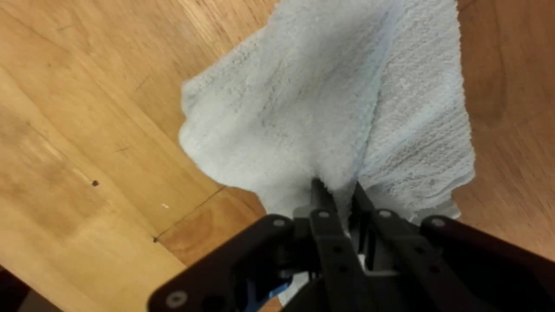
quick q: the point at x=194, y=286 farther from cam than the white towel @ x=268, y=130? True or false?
false
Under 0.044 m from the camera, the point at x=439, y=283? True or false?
false
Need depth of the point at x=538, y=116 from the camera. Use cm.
Seen from the camera, the point at x=538, y=116 lies at a depth of 19.3 cm.
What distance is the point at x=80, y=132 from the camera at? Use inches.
The range from the camera to the point at x=80, y=132 is 9.2 in.
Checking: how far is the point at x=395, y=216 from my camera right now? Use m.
From the viewpoint of this photo, the point at x=395, y=216 is 0.128 m away.
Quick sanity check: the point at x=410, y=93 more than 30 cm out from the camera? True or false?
false
